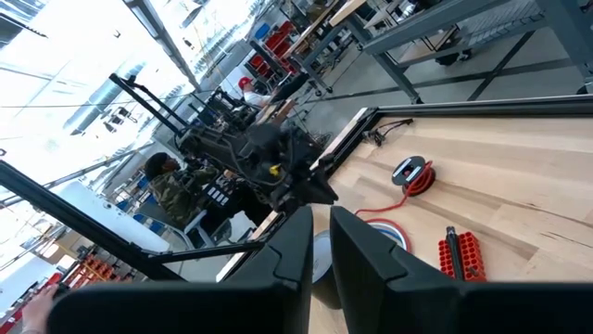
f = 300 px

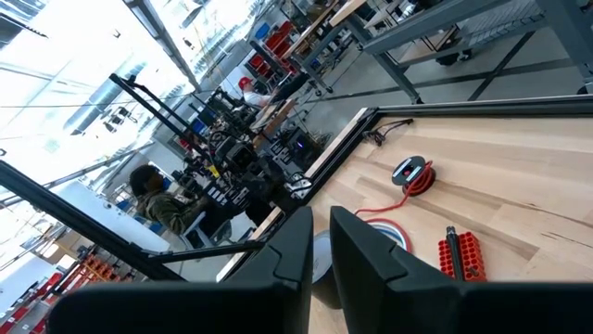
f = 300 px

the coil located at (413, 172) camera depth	52cm
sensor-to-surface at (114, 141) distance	450cm
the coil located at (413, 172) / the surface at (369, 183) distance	16cm
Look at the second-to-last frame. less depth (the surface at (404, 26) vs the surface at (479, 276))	the surface at (479, 276)
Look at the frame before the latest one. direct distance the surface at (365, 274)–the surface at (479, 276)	33cm
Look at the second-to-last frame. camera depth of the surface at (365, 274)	7cm
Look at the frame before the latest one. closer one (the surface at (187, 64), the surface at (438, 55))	the surface at (438, 55)
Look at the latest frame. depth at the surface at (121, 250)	74cm
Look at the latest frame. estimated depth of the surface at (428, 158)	57cm
